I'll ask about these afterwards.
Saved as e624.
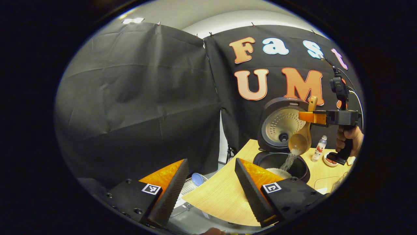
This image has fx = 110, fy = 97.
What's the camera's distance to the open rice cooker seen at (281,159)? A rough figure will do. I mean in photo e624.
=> around 348mm
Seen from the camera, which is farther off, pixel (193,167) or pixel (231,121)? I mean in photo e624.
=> pixel (231,121)
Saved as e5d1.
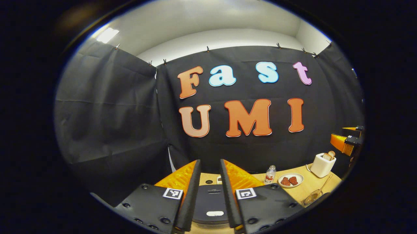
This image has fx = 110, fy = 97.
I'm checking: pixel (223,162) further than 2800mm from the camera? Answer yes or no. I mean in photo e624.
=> no
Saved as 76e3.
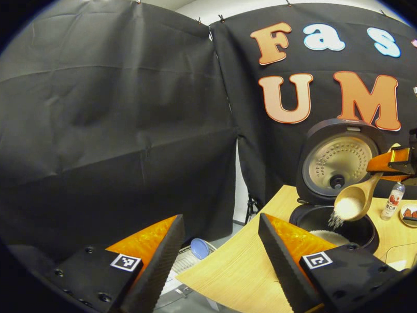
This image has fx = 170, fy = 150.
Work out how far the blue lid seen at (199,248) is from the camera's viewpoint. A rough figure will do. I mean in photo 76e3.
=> around 1050mm
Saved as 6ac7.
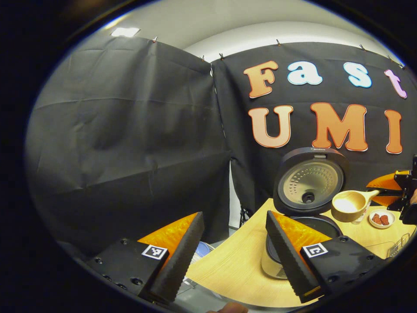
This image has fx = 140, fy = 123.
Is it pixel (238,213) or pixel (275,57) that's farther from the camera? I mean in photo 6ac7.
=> pixel (238,213)
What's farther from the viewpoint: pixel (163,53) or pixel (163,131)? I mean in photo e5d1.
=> pixel (163,53)
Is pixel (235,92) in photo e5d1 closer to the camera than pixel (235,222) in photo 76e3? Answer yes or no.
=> yes
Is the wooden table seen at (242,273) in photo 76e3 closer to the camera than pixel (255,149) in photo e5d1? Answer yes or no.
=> yes
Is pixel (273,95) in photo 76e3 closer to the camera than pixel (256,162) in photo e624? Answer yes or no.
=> no
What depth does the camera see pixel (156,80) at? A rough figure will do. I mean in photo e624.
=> around 558mm
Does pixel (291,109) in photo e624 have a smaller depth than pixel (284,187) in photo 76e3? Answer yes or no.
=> yes
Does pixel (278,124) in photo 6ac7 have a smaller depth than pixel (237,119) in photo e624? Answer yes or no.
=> yes
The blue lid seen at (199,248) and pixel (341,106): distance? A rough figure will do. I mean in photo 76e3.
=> around 1356mm
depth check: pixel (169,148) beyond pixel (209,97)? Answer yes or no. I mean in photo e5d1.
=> yes
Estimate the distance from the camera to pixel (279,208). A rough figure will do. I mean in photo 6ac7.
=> around 383mm
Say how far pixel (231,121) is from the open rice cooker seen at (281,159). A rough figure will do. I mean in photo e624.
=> around 861mm
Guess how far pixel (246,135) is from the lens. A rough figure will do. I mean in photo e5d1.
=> around 760mm
